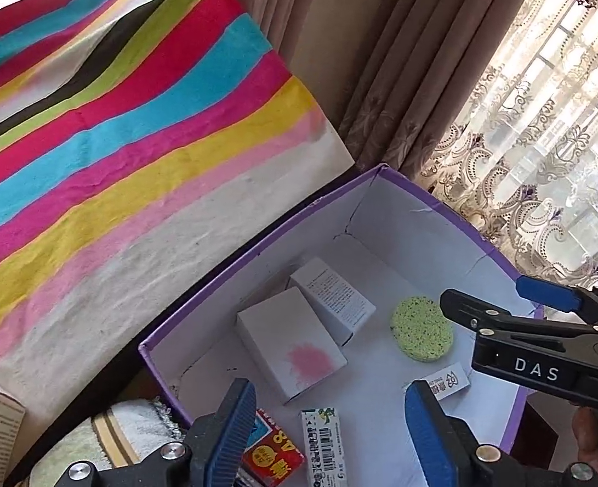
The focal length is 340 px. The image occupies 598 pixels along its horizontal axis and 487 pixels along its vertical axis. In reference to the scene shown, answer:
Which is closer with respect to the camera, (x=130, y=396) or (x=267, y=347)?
(x=130, y=396)

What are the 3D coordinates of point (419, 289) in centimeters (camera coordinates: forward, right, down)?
(39.9, 15.0, 5.5)

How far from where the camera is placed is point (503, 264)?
31.7cm

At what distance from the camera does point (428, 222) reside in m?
0.355

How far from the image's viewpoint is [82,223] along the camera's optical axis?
0.734 feet

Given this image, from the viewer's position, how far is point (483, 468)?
0.057 meters

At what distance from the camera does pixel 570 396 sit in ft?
0.311

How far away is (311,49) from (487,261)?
65.0 cm

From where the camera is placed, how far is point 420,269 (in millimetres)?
388

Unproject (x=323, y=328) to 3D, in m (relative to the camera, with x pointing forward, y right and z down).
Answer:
(0.298, 0.021, 0.076)

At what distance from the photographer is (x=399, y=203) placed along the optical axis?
362 millimetres

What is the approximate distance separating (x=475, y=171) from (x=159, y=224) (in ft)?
3.250

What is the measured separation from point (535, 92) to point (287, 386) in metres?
0.958

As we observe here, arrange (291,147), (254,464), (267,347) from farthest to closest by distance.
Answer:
(291,147) > (267,347) > (254,464)

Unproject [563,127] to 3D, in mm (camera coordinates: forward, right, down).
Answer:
(668, 689, -352)

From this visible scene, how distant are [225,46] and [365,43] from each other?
66.5 centimetres

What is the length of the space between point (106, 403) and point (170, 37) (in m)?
0.404

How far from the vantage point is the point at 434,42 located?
0.701 m

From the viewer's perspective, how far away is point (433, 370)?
13.08 inches

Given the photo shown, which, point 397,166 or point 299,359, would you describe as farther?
point 397,166

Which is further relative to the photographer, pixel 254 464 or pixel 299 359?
pixel 299 359

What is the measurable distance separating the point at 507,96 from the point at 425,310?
79.1 centimetres

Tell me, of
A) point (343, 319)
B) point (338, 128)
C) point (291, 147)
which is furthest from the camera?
point (338, 128)
